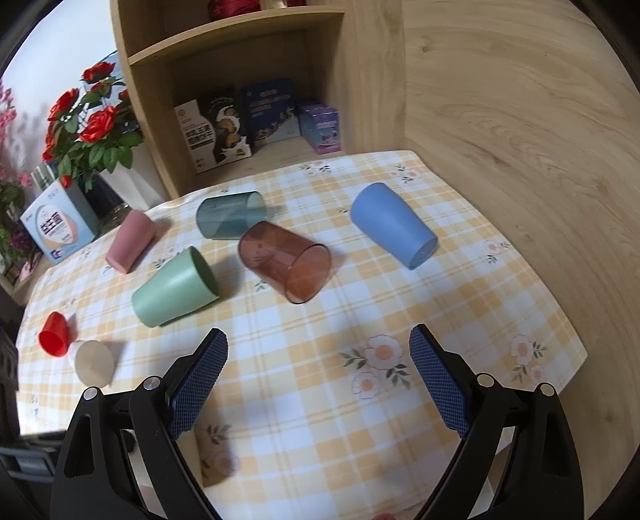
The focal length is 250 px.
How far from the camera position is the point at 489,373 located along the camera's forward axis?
189 mm

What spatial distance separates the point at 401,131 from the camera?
0.490 meters

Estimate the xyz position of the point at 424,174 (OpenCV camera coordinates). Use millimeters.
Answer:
(222, -189, 446)

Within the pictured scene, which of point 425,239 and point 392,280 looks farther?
point 392,280

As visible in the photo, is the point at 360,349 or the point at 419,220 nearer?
the point at 360,349

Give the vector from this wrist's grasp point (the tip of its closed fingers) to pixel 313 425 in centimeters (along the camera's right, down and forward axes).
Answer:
(-0.3, 10.4, 5.8)

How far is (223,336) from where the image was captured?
107 millimetres

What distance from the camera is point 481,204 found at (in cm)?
34.5

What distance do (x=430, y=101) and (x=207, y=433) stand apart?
612 mm

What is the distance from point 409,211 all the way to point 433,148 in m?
0.261

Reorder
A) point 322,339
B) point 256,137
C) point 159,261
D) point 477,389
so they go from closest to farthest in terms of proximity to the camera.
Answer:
1. point 477,389
2. point 322,339
3. point 159,261
4. point 256,137

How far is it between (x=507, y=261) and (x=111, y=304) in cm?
62.5

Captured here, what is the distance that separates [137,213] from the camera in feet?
1.164

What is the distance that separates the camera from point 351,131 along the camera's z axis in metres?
0.491

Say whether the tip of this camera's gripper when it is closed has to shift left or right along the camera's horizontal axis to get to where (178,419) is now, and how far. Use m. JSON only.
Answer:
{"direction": "left", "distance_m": 0.047}

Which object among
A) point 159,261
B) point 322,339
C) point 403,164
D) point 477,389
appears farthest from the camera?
point 403,164

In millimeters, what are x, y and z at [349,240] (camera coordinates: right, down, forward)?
(46, -37, 337)

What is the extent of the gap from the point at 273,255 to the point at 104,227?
2.247ft

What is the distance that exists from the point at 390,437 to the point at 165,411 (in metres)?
0.188

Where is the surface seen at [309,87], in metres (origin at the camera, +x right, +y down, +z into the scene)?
(-0.019, -0.577, 0.641)

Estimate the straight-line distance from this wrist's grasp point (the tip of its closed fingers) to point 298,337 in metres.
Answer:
0.127

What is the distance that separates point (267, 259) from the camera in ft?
0.841

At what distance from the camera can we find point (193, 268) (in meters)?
0.241

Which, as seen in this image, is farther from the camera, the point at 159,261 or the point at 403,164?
the point at 403,164

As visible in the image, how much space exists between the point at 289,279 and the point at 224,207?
169mm

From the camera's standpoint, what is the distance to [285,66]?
57.4 centimetres

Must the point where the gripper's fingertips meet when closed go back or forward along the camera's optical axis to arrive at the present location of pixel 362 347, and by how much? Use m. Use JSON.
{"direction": "forward", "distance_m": 0.104}
